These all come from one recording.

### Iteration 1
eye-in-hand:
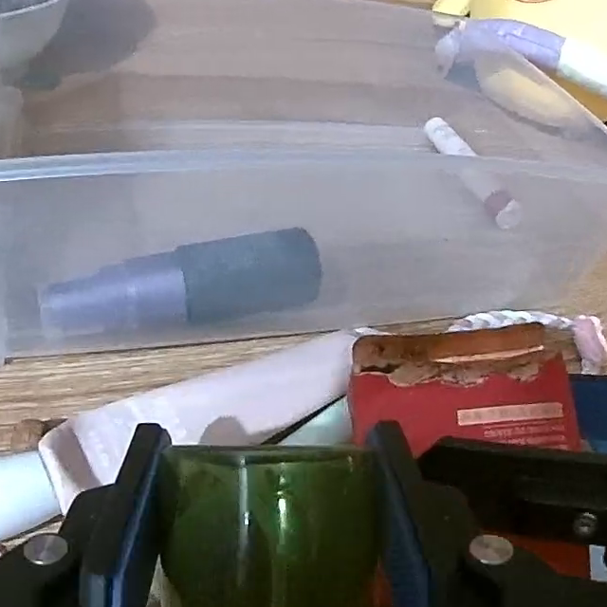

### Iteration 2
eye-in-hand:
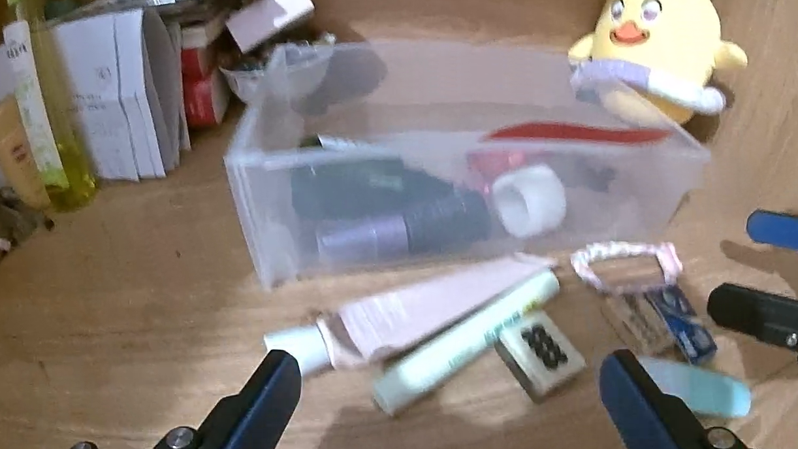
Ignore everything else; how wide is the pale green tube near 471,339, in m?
0.018 m

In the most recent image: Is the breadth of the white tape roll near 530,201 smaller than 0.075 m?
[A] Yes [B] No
A

